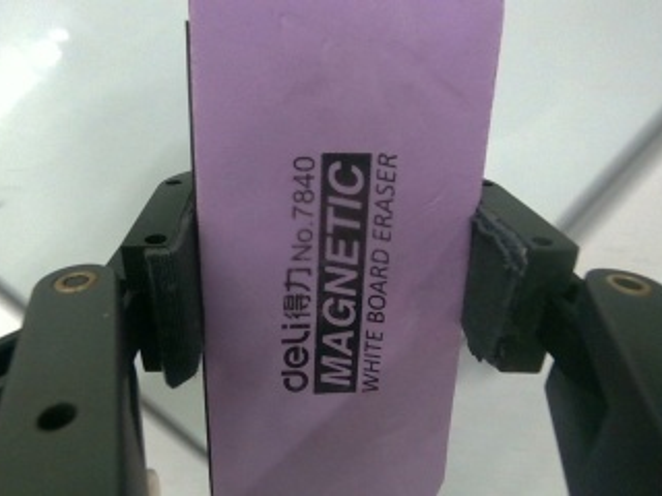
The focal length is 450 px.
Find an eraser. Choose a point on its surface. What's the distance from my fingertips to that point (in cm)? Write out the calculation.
Where the fingertips would meet: at (315, 228), depth ≈ 10.8 cm
Eraser: at (344, 238), depth ≈ 9.1 cm
Ahead = object depth − fingertip depth = 9.1 − 10.8 = -1.7 cm
Right of the fingertips ≈ 0.5 cm
Down from the fingertips ≈ 0.3 cm
Straight-line distance = √(ahead² + right² + down²) = √((-1.7)² + 0.5² + 0.3²) = 1.8 cm
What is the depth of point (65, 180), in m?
0.133
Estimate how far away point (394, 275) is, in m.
0.094
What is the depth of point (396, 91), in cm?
8.3
